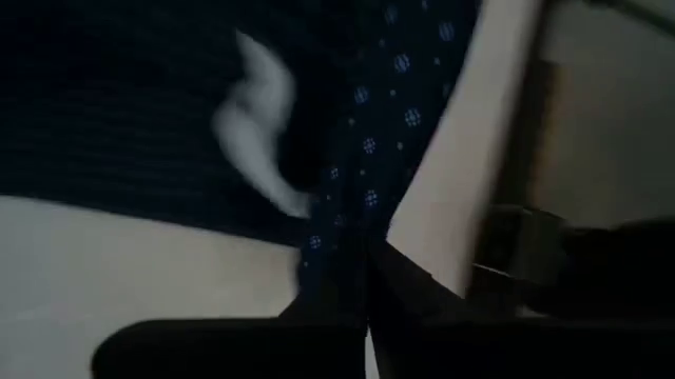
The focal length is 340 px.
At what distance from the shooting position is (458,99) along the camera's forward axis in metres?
0.26

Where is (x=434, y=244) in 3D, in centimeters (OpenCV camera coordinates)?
(6.8, 3.8, 25.0)

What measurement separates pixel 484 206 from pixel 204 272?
0.674 ft

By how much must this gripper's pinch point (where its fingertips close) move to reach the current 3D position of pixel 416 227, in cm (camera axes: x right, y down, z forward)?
(4.5, 0.6, 13.9)

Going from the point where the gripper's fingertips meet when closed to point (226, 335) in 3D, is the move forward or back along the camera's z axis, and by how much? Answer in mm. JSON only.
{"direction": "back", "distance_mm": 74}

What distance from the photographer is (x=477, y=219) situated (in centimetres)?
25.6

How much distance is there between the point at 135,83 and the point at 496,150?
255mm

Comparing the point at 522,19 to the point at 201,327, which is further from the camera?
the point at 522,19

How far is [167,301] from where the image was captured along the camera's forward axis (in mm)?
216

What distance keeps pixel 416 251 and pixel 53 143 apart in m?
0.24

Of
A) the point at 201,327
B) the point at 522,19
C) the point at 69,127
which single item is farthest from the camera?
the point at 522,19

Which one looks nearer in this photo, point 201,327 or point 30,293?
point 201,327

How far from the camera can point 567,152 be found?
0.902 ft

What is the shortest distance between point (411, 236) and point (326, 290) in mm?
186

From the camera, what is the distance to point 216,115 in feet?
0.70

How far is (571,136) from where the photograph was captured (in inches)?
10.90

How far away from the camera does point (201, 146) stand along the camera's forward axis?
0.21m

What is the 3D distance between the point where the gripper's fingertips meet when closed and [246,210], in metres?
0.13

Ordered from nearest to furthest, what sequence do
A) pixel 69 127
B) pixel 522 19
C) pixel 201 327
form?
pixel 201 327
pixel 69 127
pixel 522 19

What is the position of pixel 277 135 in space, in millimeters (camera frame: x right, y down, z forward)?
(-40, -37, 216)

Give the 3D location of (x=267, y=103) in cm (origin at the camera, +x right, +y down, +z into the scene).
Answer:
(-4.6, -5.7, 21.5)

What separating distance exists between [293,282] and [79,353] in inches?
5.30

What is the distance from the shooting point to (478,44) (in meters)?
0.27

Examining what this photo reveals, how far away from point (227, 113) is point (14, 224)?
0.479 ft

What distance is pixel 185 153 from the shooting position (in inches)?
8.29

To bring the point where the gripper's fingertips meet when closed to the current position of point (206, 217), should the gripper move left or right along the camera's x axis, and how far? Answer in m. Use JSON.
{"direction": "left", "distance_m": 0.095}
